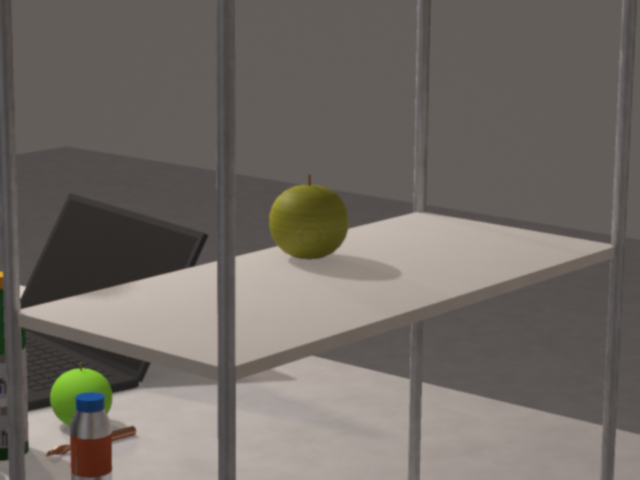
Of the pair point <351, 353> and the bottle near <90, 439>, the one farther out is point <351, 353>.
The z-distance from the camera to point <438, 422> is 203 cm.
Point <393, 202> sits 688 cm from the camera.
Ranking point <373, 420> and point <546, 282> by depth, the farther comes out as point <546, 282>.
Point <33, 409> is at a depth of 206 cm.
Looking through the camera, point <241, 429> is about 200 cm away.
